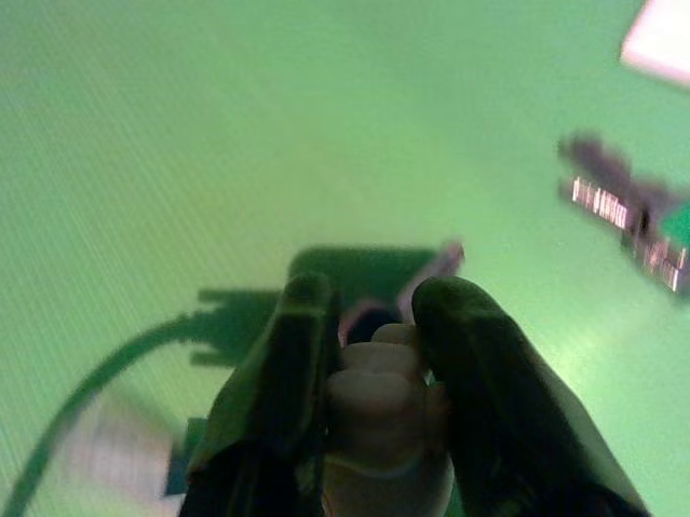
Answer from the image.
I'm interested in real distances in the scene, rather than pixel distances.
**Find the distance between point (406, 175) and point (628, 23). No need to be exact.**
about 92 mm

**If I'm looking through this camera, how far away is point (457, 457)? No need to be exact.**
about 76 mm

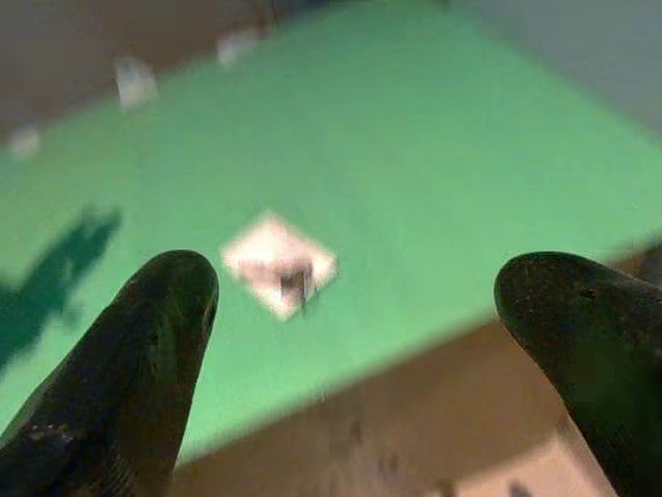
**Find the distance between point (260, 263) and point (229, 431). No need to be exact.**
about 116 mm

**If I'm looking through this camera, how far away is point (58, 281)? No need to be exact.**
about 382 mm

